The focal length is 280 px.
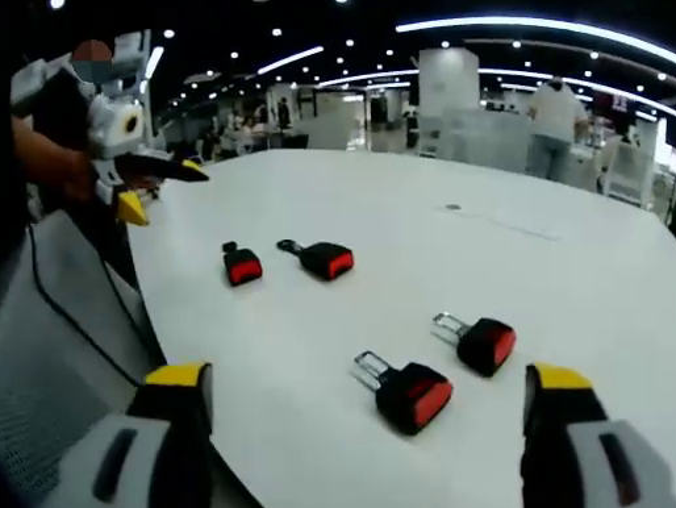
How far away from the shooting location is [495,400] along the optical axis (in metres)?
0.18

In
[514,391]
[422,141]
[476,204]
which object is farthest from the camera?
[422,141]

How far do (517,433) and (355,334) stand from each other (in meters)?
0.19

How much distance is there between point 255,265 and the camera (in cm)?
37.8

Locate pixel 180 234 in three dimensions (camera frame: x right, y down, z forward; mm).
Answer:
(-364, -41, 567)

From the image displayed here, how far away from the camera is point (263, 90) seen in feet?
18.09

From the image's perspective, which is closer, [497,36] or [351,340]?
[351,340]

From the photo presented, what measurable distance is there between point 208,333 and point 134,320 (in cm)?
12.9

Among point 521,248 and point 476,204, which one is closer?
point 521,248

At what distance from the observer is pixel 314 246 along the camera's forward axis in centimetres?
40.5

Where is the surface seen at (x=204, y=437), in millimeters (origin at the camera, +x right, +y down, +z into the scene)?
(-45, 61, 69)

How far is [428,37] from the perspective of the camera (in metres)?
3.92

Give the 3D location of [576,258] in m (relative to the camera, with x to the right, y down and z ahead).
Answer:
(0.418, 0.012, 0.355)

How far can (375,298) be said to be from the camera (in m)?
0.33

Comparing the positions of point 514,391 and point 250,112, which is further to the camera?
point 250,112

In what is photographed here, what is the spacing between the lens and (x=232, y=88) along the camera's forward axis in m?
5.32

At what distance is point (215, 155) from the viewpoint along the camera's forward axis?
5.08 m

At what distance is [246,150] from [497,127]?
5105 mm

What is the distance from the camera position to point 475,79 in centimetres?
402.9

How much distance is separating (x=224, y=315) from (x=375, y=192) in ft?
1.73

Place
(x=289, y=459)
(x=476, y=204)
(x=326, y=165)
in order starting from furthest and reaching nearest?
(x=326, y=165) → (x=476, y=204) → (x=289, y=459)

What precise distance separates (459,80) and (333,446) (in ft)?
18.59
